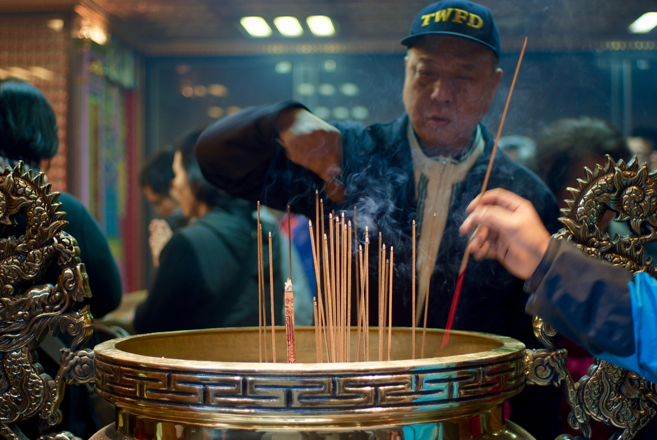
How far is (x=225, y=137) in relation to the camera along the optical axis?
123 cm

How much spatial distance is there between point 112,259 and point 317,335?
0.58 m

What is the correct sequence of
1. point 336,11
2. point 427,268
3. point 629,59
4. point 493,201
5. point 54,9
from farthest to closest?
1. point 54,9
2. point 336,11
3. point 629,59
4. point 427,268
5. point 493,201

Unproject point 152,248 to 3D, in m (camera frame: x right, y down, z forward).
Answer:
(-1.16, 0.19, 3.59)

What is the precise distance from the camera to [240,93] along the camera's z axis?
2.89 meters

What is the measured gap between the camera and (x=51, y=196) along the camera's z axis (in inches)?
36.2

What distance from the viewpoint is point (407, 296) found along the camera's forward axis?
1.20 m

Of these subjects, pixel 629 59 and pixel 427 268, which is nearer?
pixel 427 268

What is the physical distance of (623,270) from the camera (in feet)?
2.43

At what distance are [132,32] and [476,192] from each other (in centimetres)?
314

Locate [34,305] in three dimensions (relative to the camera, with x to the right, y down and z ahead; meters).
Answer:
(-0.49, 0.14, 0.90)

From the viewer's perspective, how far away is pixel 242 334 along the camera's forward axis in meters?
1.10

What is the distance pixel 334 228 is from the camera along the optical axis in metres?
1.28

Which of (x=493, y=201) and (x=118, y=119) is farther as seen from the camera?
(x=118, y=119)

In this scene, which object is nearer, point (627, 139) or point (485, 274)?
point (485, 274)

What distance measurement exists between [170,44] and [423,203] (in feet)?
7.88

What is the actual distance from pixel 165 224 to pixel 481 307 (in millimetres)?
2199

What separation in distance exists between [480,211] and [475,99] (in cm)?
46

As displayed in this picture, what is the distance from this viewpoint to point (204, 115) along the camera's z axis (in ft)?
11.4

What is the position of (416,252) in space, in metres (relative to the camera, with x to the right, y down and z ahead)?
(0.19, 0.07, 1.18)

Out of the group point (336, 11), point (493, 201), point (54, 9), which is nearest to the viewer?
point (493, 201)

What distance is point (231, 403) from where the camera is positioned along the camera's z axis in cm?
68

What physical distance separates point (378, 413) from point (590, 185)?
52 centimetres
